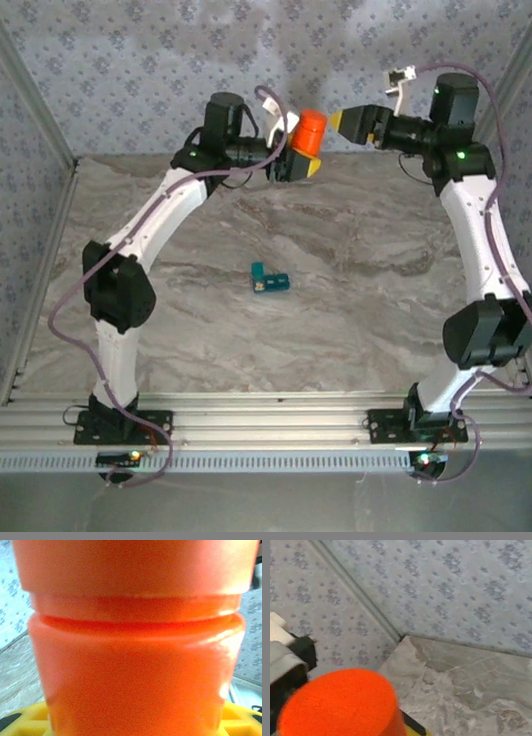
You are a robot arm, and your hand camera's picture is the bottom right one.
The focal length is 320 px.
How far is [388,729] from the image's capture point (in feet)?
0.386

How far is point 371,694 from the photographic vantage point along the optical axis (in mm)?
129

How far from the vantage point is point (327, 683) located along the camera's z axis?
5.38 inches

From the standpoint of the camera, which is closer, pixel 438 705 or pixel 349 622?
pixel 438 705

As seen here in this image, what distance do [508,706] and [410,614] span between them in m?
0.365

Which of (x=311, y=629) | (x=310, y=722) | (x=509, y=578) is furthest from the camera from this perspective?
(x=311, y=629)

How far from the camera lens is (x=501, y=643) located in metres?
0.693

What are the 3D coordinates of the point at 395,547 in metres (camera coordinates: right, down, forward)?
(-0.013, -0.181, 0.656)

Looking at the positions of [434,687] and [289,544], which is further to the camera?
[289,544]

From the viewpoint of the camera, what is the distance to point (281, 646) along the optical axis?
0.158 metres

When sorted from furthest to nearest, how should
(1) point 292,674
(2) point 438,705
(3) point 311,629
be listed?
1. (3) point 311,629
2. (2) point 438,705
3. (1) point 292,674

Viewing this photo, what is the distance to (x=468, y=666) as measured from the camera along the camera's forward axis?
2.357ft

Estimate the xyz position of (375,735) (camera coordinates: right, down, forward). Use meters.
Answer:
(-0.009, 0.035, 0.113)

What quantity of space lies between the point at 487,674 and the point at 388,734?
0.582 m

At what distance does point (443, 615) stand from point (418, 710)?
0.225 metres

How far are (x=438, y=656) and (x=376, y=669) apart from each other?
10.10 inches

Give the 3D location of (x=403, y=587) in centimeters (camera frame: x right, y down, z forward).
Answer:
(0.4, -11.8, 76.4)

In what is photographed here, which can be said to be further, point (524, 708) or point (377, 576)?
point (377, 576)

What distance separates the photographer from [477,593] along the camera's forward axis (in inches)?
23.90

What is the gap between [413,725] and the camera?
0.192 meters

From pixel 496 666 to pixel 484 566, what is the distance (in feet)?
0.743

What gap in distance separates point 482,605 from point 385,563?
23.7 centimetres

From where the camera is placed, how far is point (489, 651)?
71.7 cm
